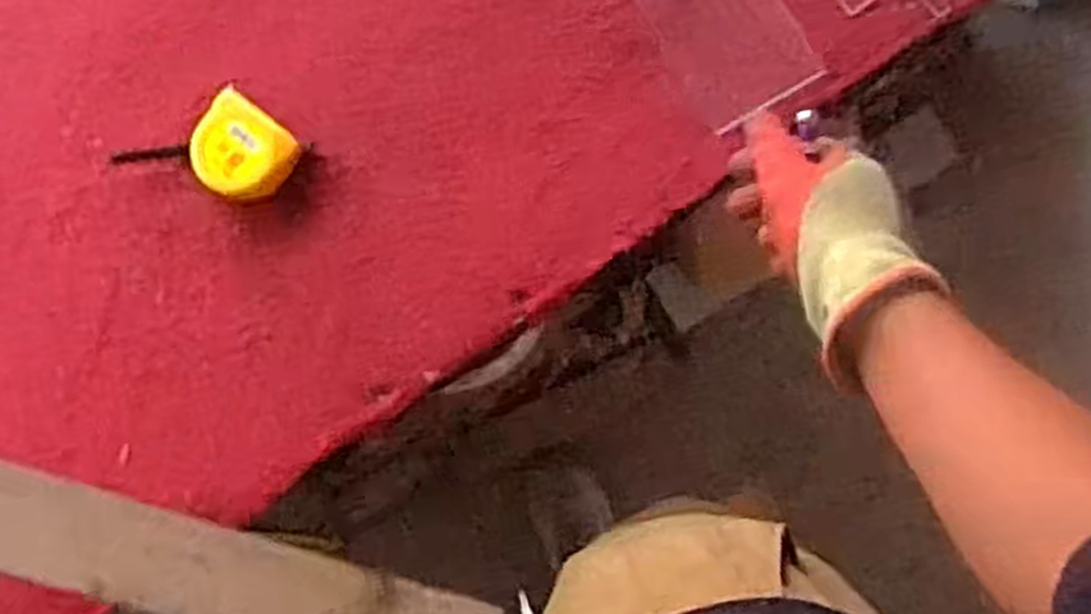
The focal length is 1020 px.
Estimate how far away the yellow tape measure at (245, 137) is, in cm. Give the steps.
Opposite edges: (199, 117), (284, 185)
Actual size ≈ 7.9 cm
Size in pixels = √((284 - 199)² + (185 - 117)²) = 109 px
Distance from the camera = focal length × actual size / size in pixels = 1020 × 7.9 / 109 = 73.9 cm
